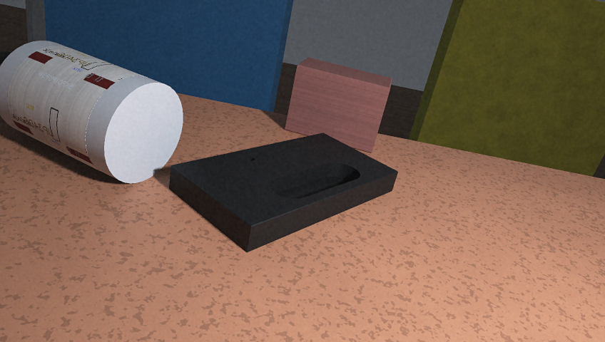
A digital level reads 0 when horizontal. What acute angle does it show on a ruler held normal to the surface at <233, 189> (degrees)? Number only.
90

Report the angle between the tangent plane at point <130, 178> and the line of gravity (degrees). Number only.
0

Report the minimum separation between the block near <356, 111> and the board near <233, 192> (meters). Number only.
0.03

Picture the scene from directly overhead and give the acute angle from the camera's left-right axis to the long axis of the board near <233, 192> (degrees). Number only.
46

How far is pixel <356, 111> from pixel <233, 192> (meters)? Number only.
0.18

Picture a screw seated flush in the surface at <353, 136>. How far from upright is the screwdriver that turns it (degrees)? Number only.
90

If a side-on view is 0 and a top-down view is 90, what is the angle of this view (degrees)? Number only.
25

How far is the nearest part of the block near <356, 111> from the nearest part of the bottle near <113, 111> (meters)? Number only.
0.13

